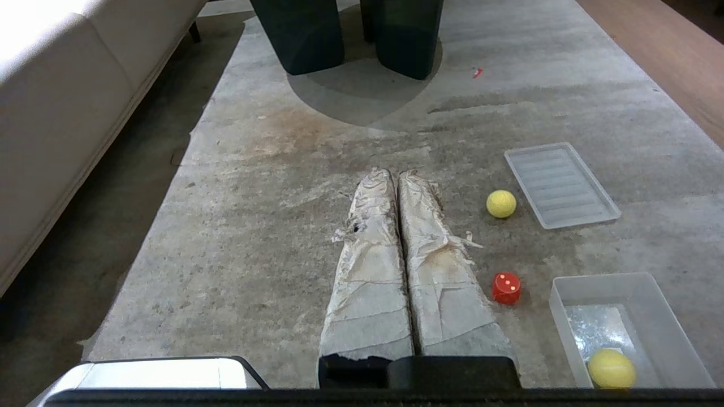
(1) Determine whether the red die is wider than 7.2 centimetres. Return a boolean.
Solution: False
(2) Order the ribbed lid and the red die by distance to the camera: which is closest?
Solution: The red die
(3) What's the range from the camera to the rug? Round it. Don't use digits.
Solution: One hundred two centimetres
